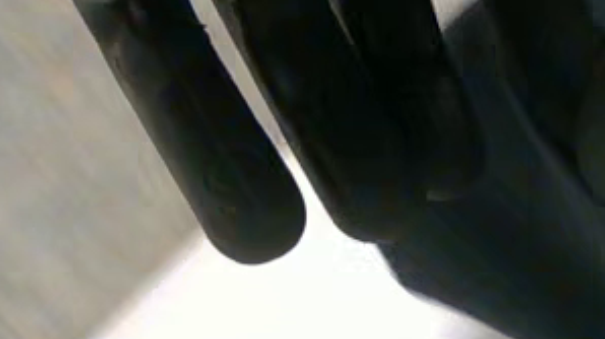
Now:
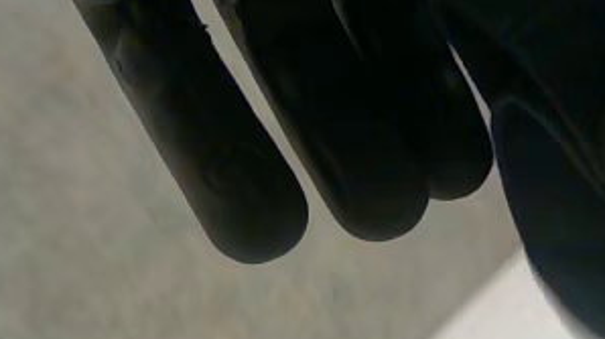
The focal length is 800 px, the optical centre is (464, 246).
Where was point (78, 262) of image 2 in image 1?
out of view
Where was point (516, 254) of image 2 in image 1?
hidden
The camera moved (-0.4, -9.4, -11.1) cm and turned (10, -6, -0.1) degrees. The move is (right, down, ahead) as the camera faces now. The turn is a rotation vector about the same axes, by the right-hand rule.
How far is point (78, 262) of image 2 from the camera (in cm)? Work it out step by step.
Match in image 1: out of view, so can't triangulate
Depth ≈ 70.0 cm
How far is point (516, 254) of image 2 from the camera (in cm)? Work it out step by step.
Match in image 1: hidden, so can't triangulate
Depth ≈ 82.6 cm
